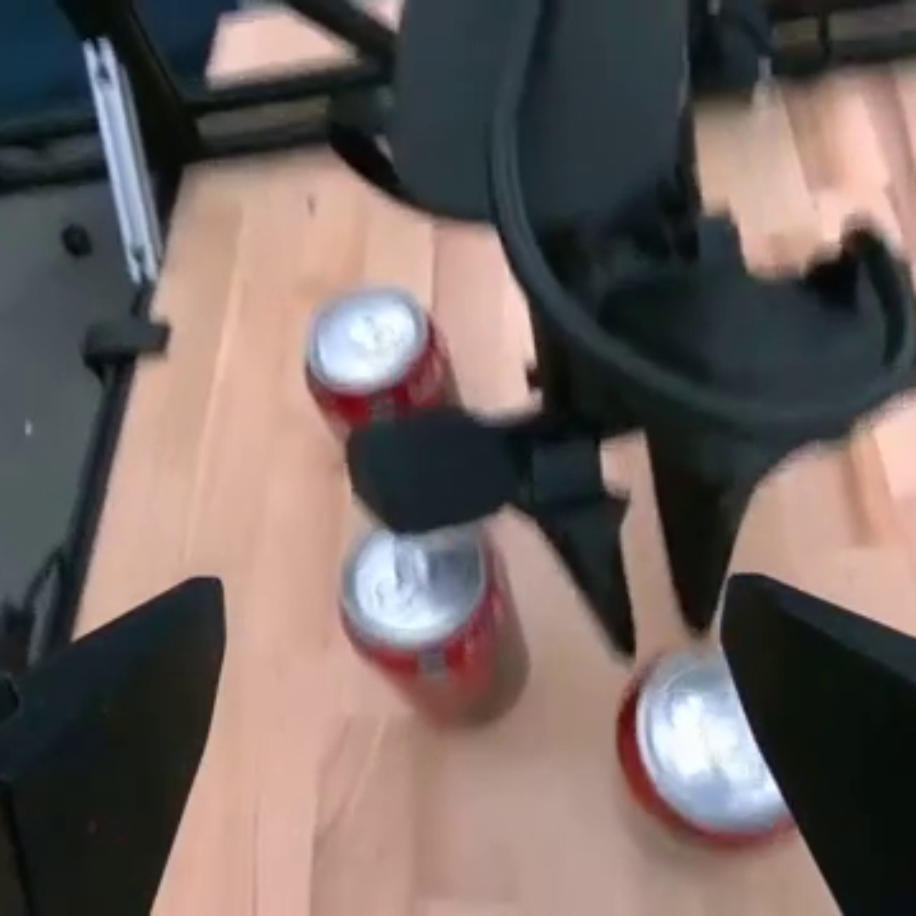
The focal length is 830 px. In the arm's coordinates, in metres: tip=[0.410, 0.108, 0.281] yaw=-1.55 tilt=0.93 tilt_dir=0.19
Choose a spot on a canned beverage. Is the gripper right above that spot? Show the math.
Canned beverage: pixel (431, 622)
Spot straight below the gripper: (580, 853)
Error right in the image ≈ -0.040 m
Error up in the image ≈ 0.062 m
Image right, in the arm's axes = (cos(yaw), sin(yaw)) = (cos(-1.55), sin(-1.55)) = (0.021, -1.000)
Image up, in the arm's axes = (-sin(yaw), cos(yaw)) = (1.000, 0.021)
Move = error right × image right + error up × image up = -0.040 × (0.021, -1.000) + 0.062 × (1.000, 0.021) = (0.061, 0.041) m
New position = tip + move = (0.410, 0.108) + (0.061, 0.041) = (0.471, 0.149) m
Distance to move = √(0.061² + 0.041²) = 0.073 m
Lined up (within 0.02 m)? 0.073 ≥ 0.02, so no
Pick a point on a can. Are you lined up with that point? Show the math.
Can: pixel (698, 774)
Spot straight below the gripper: (580, 853)
Error right in the image ≈ 0.041 m
Error up in the image ≈ 0.007 m
Image right, in the arm's axes = (cos(yaw), sin(yaw)) = (cos(-1.55), sin(-1.55)) = (0.021, -1.000)
Image up, in the arm's axes = (-sin(yaw), cos(yaw)) = (1.000, 0.021)
Move = error right × image right + error up × image up = 0.041 × (0.021, -1.000) + 0.007 × (1.000, 0.021) = (0.008, -0.041) m
New position = tip + move = (0.410, 0.108) + (0.008, -0.041) = (0.418, 0.067) m
Distance to move = √(0.008² + (-0.041)²) = 0.042 m
Lined up (within 0.02 m)? 0.042 ≥ 0.02, so no
